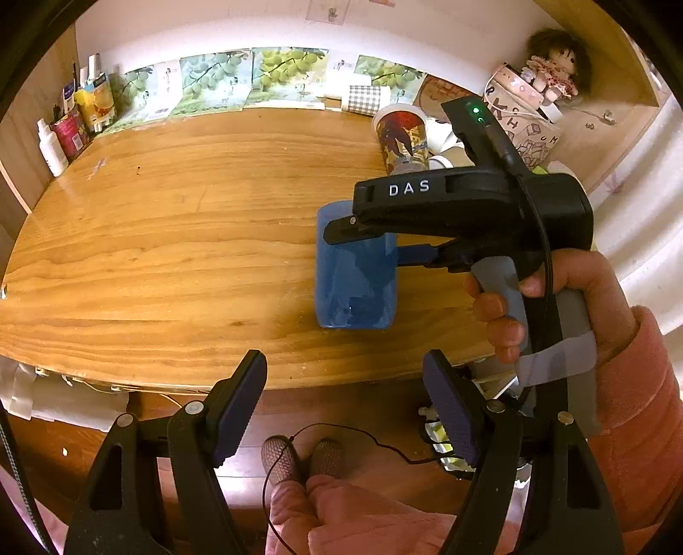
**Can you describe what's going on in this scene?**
Someone in pink clothes is using a black hand-held gripper to hold a blue cup over a wooden table. Pictures of green plants line the back of the table, with bottles and containers at the left and cups, a patterned box and a doll at the right. The person's feet and a thin black cable can be seen on the floor below.

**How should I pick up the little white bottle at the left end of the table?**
Upright, gripping its sides gently.

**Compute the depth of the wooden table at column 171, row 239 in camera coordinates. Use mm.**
Looks like 237 millimetres.

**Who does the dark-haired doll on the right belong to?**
I can't tell from the photo who owns the doll.

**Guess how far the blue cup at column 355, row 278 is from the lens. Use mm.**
The camera is 205 millimetres from the blue cup at column 355, row 278.

